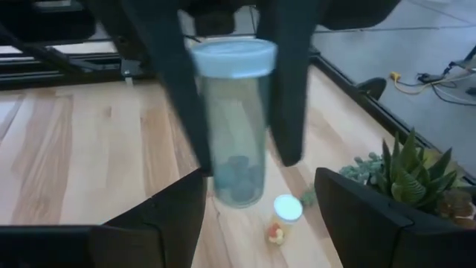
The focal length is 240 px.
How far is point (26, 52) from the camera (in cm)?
37.2
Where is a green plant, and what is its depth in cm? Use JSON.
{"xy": [412, 182], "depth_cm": 20.4}
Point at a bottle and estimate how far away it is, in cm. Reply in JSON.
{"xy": [233, 62], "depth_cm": 6.8}
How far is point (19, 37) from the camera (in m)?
0.10
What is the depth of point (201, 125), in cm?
6.9
